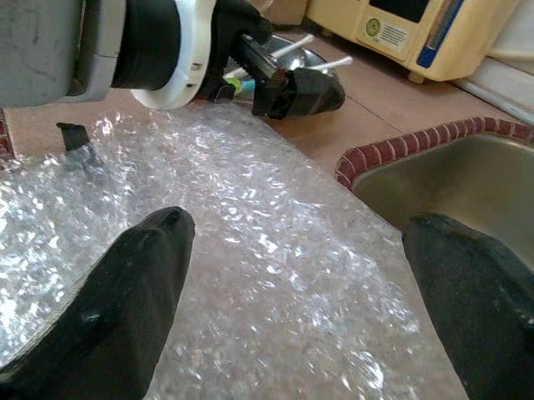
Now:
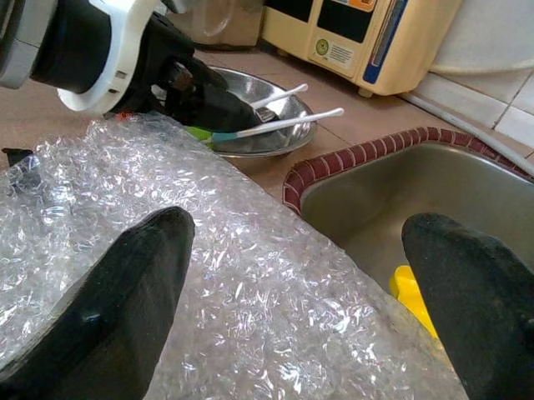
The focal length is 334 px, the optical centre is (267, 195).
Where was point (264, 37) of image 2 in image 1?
[310, 16]
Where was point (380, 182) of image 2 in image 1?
[429, 174]
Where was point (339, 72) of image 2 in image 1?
[389, 55]
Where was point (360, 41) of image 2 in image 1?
[417, 21]
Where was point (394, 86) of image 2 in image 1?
[450, 71]
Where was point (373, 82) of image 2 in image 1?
[427, 66]
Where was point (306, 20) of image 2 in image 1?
out of view
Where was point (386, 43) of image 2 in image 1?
[446, 24]
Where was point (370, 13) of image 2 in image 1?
out of view
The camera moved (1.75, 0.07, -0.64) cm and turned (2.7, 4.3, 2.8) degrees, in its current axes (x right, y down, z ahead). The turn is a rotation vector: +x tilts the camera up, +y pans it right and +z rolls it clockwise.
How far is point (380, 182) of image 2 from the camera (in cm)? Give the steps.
Match in image 1: (429, 174)
Lens distortion: small
With the camera's turn undone = (429, 174) rotated by (-2.7, -4.3, -2.8) degrees = (398, 183)
Shift in x = 398 − 380 = 18 px
Pixels from centre = 398 − 267 = 131 px
Depth = (focal length × move right − pixels from centre × move ahead) ÷ shift = (334 × 1.75 − 131 × (-0.64)) ÷ 18 = (584.5 − (-83.84)) ÷ 18 = 668.34 ÷ 18 = 37.1 cm
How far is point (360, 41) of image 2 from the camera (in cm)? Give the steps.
Match in image 1: (417, 21)
Lens distortion: small
With the camera's turn undone = (417, 21) rotated by (-2.7, -4.3, -2.8) degrees = (377, 39)
Shift in x = 377 − 360 = 17 px
Pixels from centre = 377 − 267 = 110 px
Depth = (focal length × move right − pixels from centre × move ahead) ÷ shift = (334 × 1.75 − 110 × (-0.64)) ÷ 17 = (584.5 − (-70.4)) ÷ 17 = 654.9 ÷ 17 = 38.5 cm
